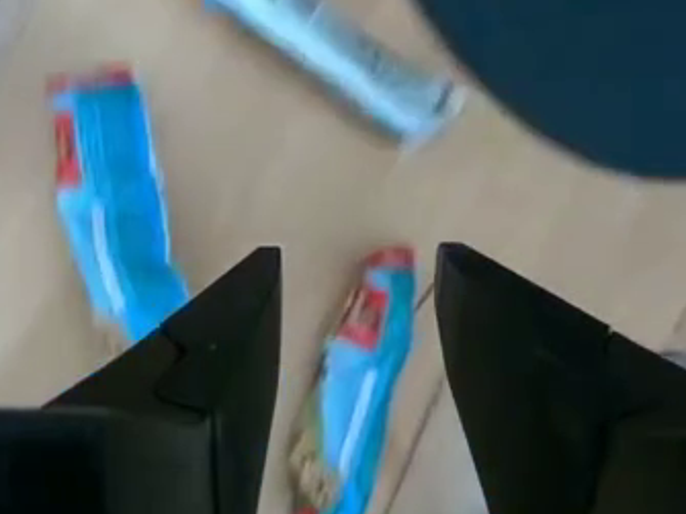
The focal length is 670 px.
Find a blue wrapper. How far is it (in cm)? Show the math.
Pixel: (109, 179)
Edge pixels: (60, 218), (162, 194)
Size in the image = √((162 − 60)² + (218 − 194)²) = 105 px
Real size ≈ 4.0 cm
Distance = focal length × real size ÷ size in the image = 670 × 4.0 ÷ 105 = 25.5 cm
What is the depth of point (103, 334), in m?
0.28
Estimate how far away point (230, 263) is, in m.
0.30
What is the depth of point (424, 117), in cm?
30.5
